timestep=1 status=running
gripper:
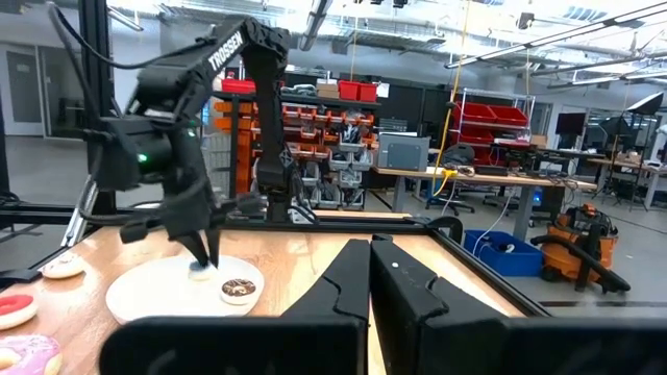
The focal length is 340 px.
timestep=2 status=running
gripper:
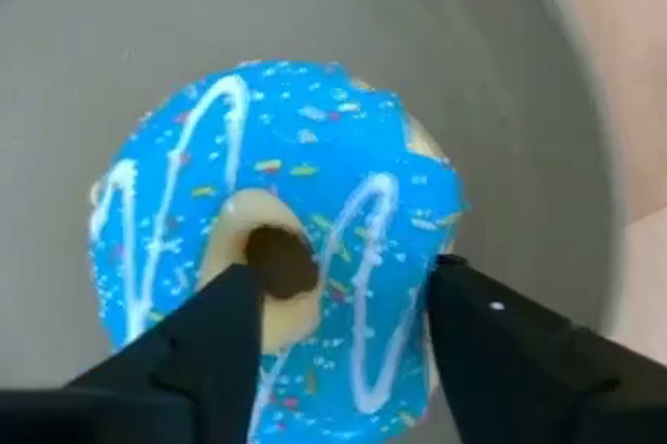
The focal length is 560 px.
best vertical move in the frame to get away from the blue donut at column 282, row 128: down
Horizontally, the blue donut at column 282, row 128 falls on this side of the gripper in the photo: left
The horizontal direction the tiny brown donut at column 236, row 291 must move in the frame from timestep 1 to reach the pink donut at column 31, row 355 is left.
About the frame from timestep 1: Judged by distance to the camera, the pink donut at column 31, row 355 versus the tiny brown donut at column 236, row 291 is closer.
